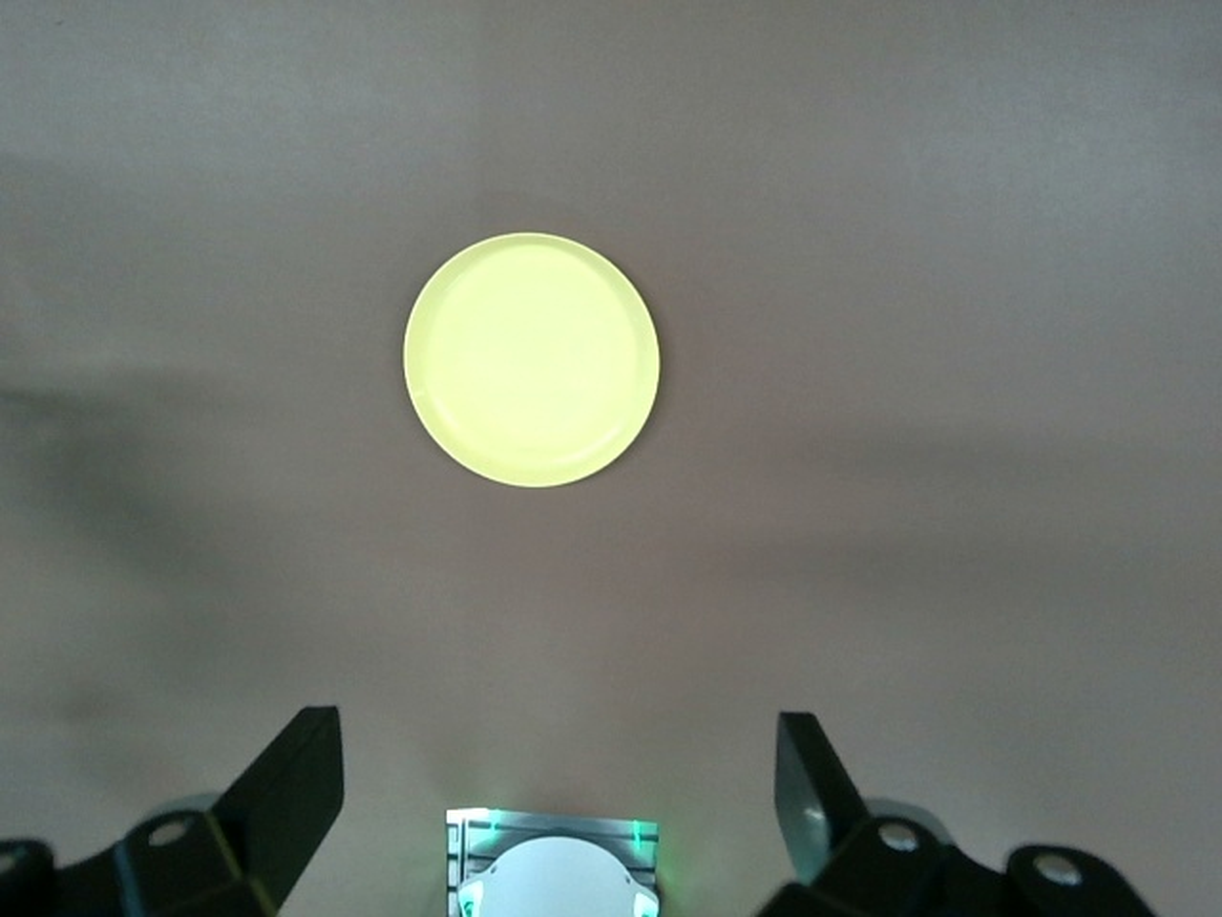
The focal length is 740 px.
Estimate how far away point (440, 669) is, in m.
0.631
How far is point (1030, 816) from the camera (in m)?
0.665
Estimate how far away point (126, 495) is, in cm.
58.8
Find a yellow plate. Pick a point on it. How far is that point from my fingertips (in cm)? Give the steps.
Where the fingertips would meet: at (567, 730), depth ≈ 16.4 cm
Yellow plate: at (531, 362), depth ≈ 54.9 cm
Ahead = object depth - fingertip depth = 54.9 - 16.4 = 38.5 cm
Right of the fingertips ≈ -5.2 cm
Down from the fingertips ≈ -13.3 cm
Total distance = √(ahead² + right² + down²) = √(38.5² + (-5.2)² + (-13.3)²) = 41.1 cm
